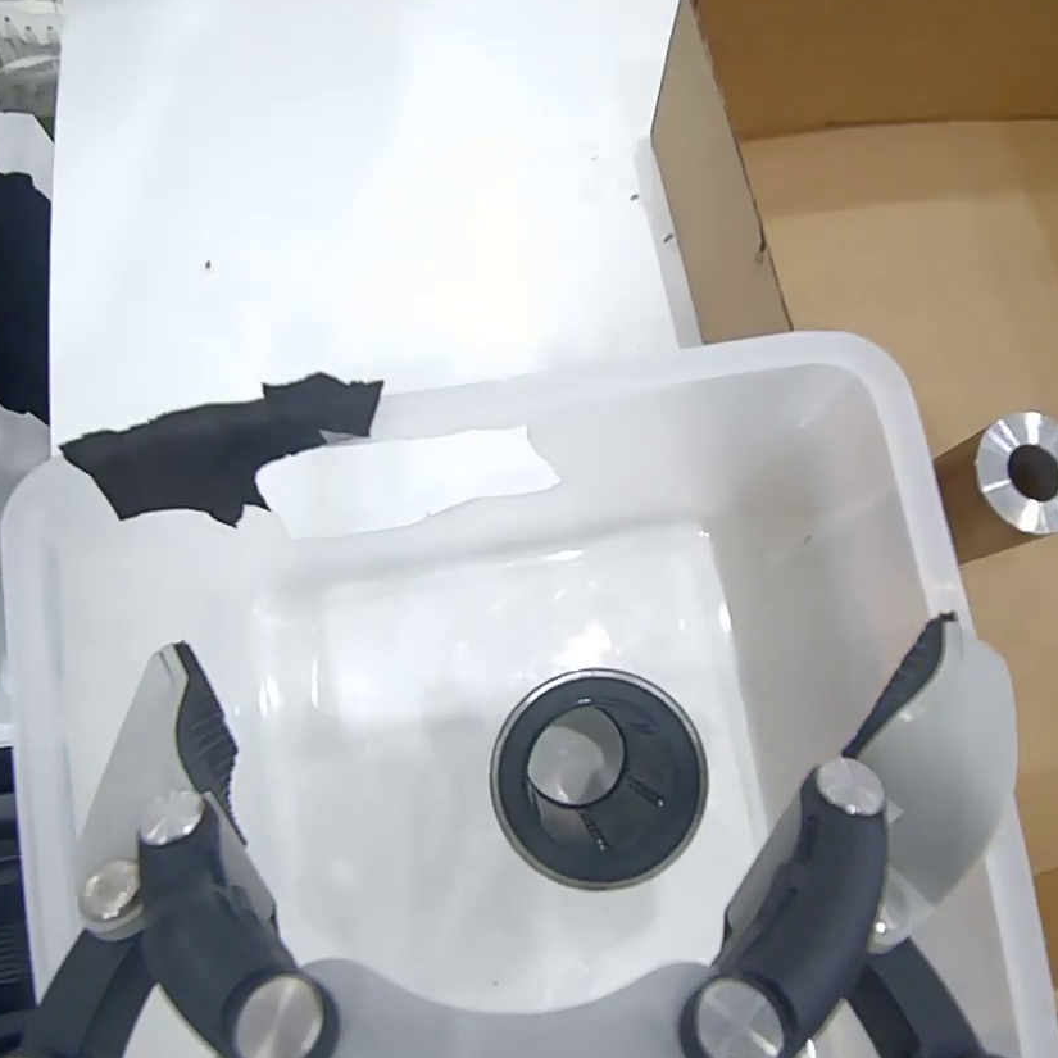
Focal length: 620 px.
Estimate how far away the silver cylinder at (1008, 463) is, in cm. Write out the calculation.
Real size ≈ 3.6 cm
Edges: (995, 422), (1033, 538)
Apparent size = √((1033 - 995)² + (538 - 422)²) = 122 px
Distance = focal length · real size / apparent size = 620 · 3.6 / 122 = 18.3 cm
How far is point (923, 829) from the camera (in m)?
0.082
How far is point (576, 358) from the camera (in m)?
0.237
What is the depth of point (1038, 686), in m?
0.209
